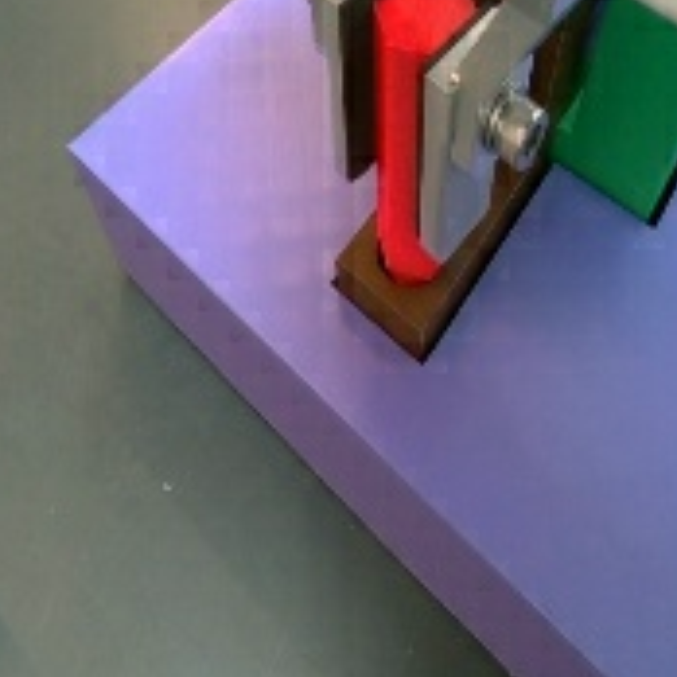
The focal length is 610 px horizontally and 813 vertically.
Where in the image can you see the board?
(258, 243)

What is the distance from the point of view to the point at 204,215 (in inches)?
7.53

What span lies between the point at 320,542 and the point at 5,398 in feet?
0.410

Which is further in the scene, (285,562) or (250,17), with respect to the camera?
(250,17)

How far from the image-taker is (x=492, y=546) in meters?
0.145

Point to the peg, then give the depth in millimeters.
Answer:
[406,79], 127 millimeters

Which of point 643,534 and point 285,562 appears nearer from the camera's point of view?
point 643,534

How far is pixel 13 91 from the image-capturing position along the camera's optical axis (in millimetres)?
299

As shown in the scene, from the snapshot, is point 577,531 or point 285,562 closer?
point 577,531

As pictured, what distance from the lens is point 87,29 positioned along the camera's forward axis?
0.316 metres

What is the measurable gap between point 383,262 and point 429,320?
1.9 centimetres

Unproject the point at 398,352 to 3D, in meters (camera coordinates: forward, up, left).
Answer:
(0.168, -0.003, -0.017)

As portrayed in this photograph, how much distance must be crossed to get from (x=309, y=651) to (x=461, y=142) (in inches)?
5.04

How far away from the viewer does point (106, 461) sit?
8.61 inches

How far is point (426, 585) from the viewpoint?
0.628ft

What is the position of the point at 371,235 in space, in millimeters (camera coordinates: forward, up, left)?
(172, 22, -10)

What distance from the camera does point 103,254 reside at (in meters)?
0.256

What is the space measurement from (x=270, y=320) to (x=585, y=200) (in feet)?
0.336

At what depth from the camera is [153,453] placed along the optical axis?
21.9cm
